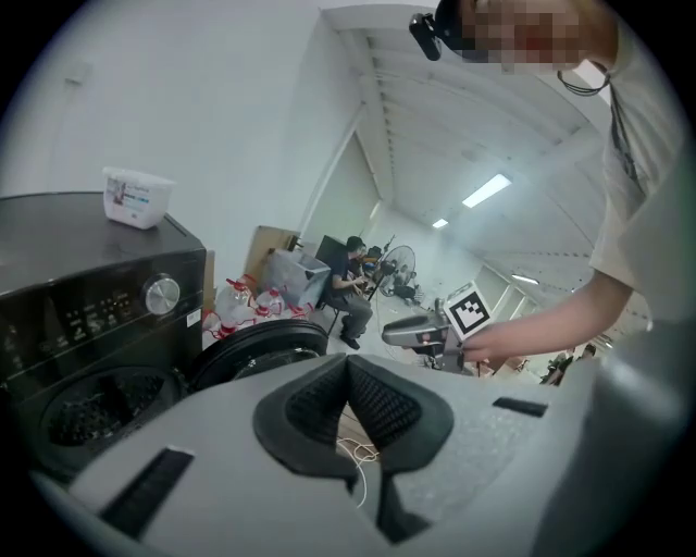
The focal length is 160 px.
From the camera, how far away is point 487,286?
5.000 meters

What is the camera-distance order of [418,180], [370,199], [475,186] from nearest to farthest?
[475,186]
[418,180]
[370,199]

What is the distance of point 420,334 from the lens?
26.3cm

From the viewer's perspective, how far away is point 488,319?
0.200 metres

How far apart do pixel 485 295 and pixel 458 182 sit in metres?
4.805

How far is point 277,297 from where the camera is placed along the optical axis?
1282 millimetres

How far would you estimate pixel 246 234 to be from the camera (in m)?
1.208

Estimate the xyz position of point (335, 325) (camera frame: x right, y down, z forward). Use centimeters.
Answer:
(-16.7, 77.7, 237.2)

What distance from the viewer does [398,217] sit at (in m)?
5.424

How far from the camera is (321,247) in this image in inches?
93.32

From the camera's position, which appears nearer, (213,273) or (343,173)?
(213,273)

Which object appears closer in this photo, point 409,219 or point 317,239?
point 317,239

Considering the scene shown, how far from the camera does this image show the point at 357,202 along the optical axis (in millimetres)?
3482

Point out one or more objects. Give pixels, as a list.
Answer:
- door (262,343)

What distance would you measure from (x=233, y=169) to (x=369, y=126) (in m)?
2.067

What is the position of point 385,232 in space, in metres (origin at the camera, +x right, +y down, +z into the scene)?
(1.357, -1.457, 5.565)

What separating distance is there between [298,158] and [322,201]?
101.4 cm

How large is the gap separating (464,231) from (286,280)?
5337mm
